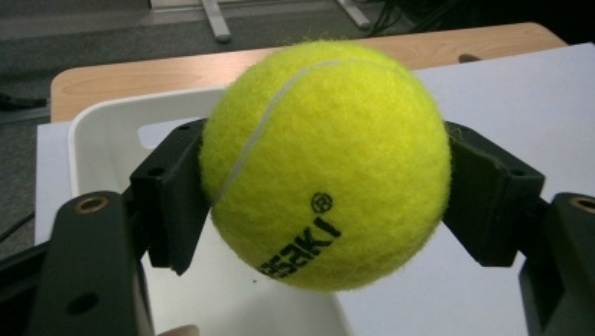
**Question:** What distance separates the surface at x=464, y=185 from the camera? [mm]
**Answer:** The surface at x=464, y=185 sits about 90 mm away.

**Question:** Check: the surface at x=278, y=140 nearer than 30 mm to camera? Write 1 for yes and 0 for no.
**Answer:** 0

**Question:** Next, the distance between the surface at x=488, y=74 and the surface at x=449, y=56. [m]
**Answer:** I get 0.076 m.

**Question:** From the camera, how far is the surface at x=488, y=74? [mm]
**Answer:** Approximately 426 mm.

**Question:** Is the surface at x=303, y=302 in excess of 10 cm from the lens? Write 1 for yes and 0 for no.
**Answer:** 1

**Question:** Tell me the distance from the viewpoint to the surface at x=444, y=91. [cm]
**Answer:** It's about 38.7 cm away.

